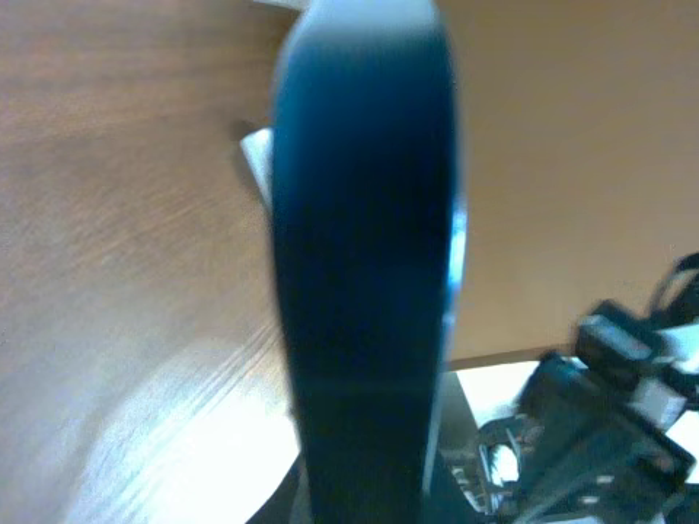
Please report the distance between the lens and pixel (147, 211). Use inches. Roughly is fine.

17 inches

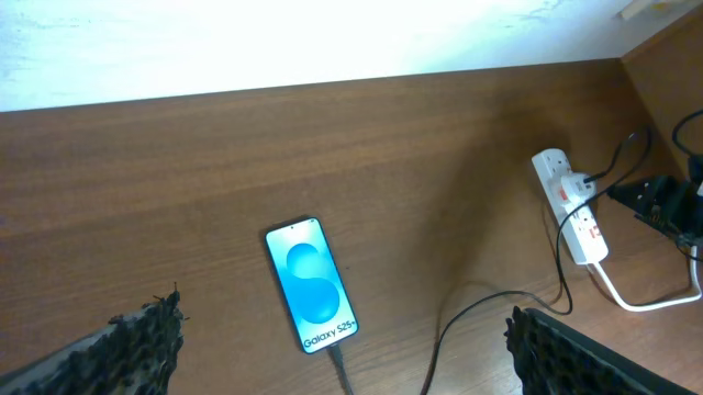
Please report the distance between the lens and pixel (642, 114). Use inches. Roughly is fine.

32 inches

